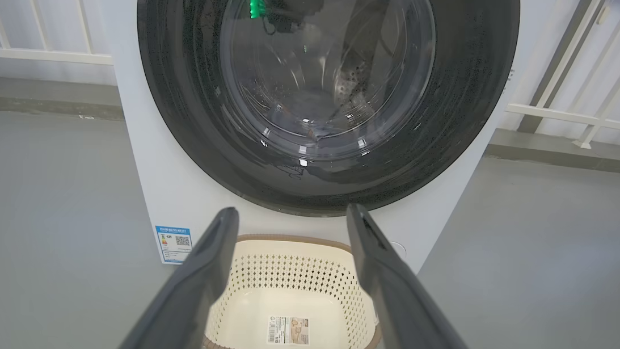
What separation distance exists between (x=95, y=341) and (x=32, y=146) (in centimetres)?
79.2

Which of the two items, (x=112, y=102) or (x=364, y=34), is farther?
(x=112, y=102)

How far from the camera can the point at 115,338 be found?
1.524 ft

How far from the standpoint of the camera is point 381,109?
0.420m

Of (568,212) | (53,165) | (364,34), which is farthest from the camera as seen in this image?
(568,212)

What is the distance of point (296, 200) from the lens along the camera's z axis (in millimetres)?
449

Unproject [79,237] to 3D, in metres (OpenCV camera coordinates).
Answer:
(-0.552, 0.152, 0.624)

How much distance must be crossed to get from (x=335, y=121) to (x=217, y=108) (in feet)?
0.592

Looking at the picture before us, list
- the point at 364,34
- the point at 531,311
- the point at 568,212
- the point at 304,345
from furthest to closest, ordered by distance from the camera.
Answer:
1. the point at 568,212
2. the point at 531,311
3. the point at 304,345
4. the point at 364,34

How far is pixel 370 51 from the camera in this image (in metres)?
0.373

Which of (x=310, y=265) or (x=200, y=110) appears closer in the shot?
(x=200, y=110)

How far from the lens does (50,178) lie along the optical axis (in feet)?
2.480

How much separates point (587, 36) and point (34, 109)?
2.139 m

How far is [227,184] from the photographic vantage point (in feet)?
1.412

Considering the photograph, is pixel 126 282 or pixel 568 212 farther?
pixel 568 212

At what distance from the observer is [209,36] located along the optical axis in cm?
34.3

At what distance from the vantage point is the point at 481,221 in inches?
34.37

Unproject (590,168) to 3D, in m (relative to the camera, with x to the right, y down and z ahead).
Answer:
(1.215, -0.024, 1.170)

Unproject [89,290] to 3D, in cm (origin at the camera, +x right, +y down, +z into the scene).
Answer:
(-44.3, 23.5, 52.7)

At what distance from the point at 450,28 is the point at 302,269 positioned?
48.6 centimetres

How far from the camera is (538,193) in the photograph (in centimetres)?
105.9

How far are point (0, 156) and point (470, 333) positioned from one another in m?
1.393

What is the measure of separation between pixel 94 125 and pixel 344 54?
3.495ft
